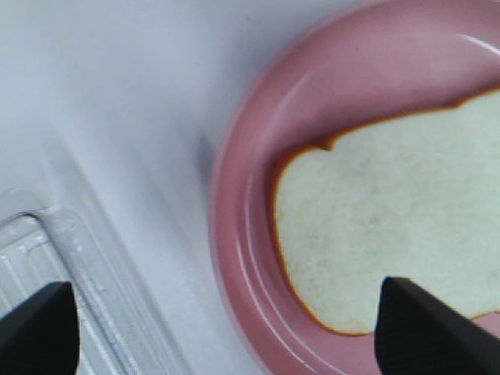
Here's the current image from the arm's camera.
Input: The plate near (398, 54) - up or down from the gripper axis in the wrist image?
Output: up
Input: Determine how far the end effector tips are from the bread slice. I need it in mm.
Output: 143
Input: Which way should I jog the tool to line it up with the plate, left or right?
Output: right
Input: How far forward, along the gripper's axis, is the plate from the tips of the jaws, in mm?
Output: 146
